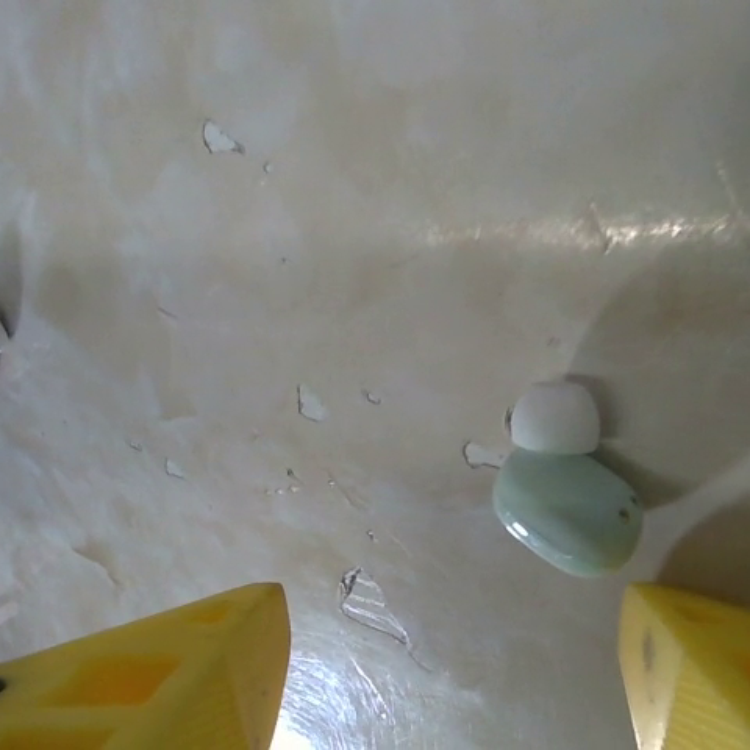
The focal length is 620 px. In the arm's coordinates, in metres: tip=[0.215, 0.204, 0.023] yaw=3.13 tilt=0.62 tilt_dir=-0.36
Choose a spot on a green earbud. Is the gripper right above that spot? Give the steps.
Green earbud: pixel (569, 508)
Going straight down, the gripper lands at: (499, 571)
Error right in the image ≈ 0.016 m
Error up in the image ≈ 0.020 m
Image right, in the arm's axes = (cos(yaw), sin(yaw)) = (cos(3.13), sin(3.13)) = (-1.000, 0.012)
Image up, in the arm's axes = (-sin(yaw), cos(yaw)) = (-0.012, -1.000)
Move = error right × image right + error up × image up = 0.016 × (-1.000, 0.012) + 0.020 × (-0.012, -1.000) = (-0.016, -0.020) m
Target = tip + move = (0.215, 0.204) + (-0.016, -0.020) = (0.199, 0.184) m
Distance to move = √((-0.016)² + (-0.020)²) = 0.026 m
Lined up (within 0.02 m)? 0.026 ≥ 0.02, so no
